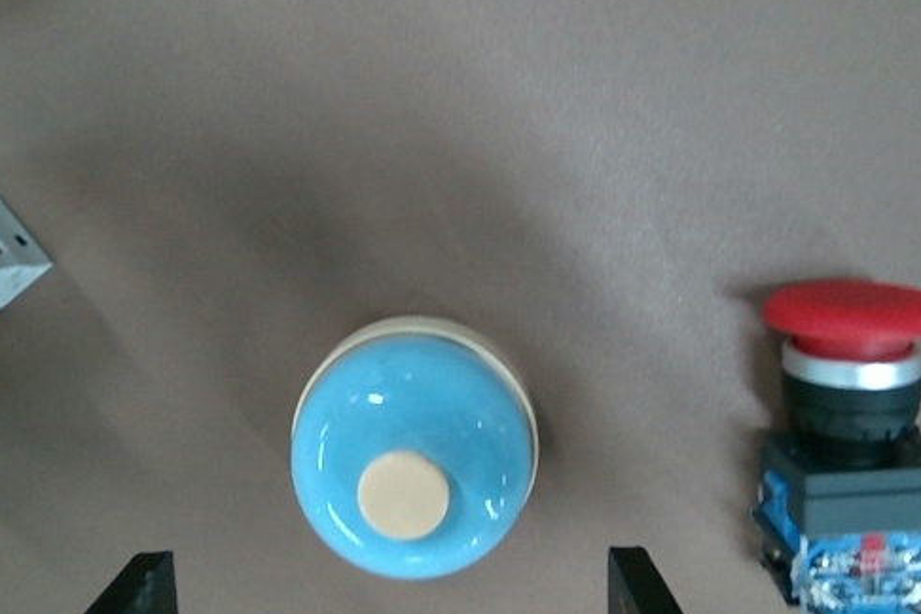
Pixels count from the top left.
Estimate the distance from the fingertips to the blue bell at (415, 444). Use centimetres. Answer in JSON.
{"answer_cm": 2.8}
